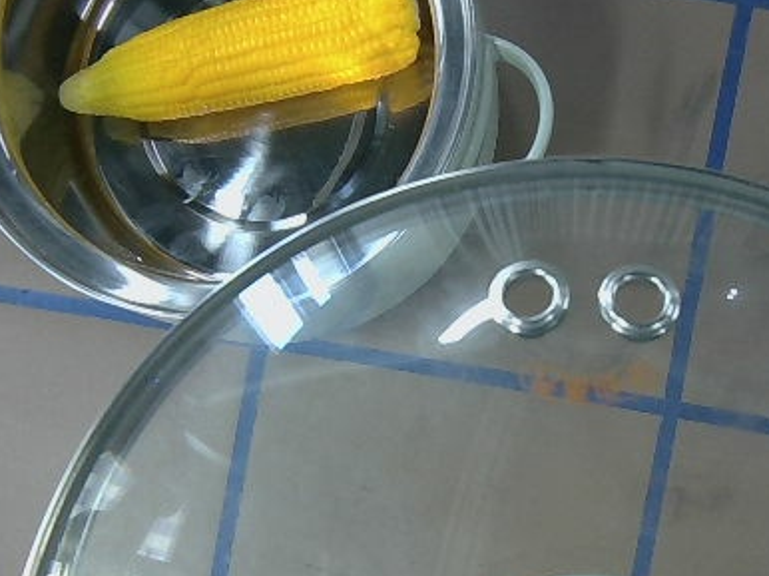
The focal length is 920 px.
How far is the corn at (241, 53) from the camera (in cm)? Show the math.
Actual size ≈ 17.9 cm
Endpoints: (59, 97), (418, 11)
Apparent size = sqrt((418 - 59)^2 + (97 - 11)^2) = 369 px
Distance = focal length * actual size / apparent size = 920 * 17.9 / 369 = 44.6 cm
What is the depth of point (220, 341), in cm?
22.6
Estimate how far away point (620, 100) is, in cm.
52.2
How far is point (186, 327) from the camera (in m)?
0.222
